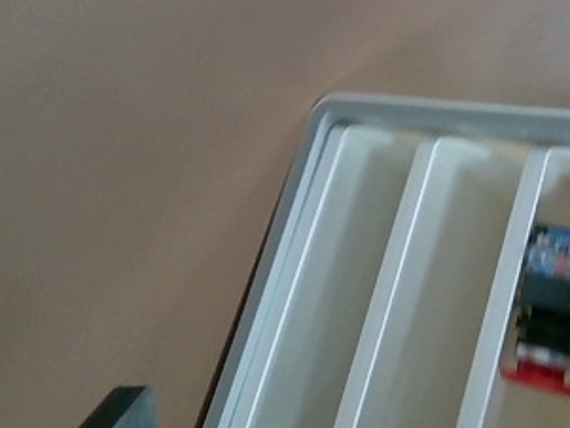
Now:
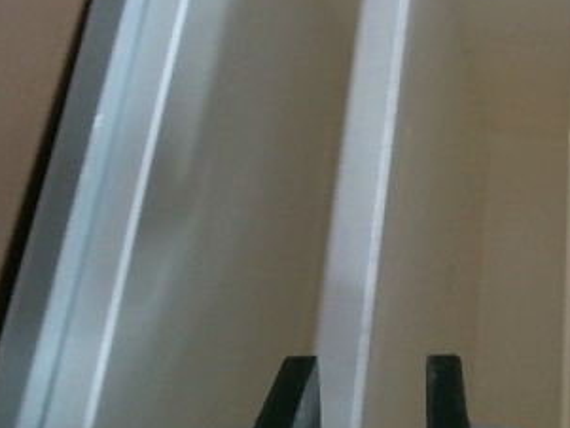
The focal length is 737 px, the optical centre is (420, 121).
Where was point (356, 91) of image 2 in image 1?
[371, 311]
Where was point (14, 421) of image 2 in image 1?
out of view
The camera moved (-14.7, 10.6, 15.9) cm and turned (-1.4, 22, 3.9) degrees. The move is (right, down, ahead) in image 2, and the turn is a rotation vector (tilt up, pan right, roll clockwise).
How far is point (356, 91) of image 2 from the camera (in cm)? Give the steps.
Same point in image 1: (371, 311)
Lens distortion: small
Without the rotation = (371, 311) rotated by (1.4, -22, -3.9) degrees = (80, 324)
Disparity in x = 80 − 356 = -276 px
Pixels from centre = 80 − 420 = -340 px
Depth = (focal length × move right − pixels from centre × move ahead) ÷ disparity = (737 × (-14.7) − (-340) × 15.9) ÷ (-276) = (-10833.9 − (-5406)) ÷ (-276) = -5427.9 ÷ (-276) = 19.7 cm
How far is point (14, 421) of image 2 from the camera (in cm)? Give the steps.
Same point in image 1: out of view, so can't triangulate
Estimated depth ≈ 16.9 cm
